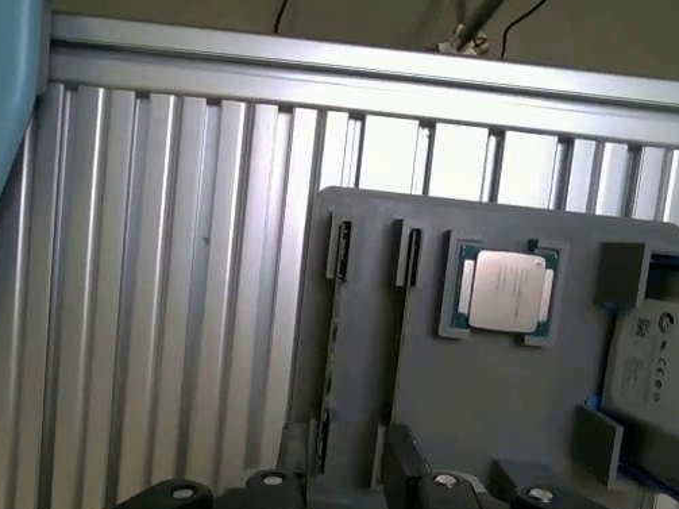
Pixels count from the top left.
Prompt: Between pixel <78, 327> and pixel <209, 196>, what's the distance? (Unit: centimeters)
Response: 10.7

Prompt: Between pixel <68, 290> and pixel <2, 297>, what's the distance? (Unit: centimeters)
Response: 3.9

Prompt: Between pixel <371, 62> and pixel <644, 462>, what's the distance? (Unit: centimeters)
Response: 25.0

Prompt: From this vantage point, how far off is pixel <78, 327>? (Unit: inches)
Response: 11.6

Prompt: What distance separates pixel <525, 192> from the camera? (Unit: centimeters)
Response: 31.1

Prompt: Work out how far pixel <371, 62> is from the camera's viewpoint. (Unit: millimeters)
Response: 304

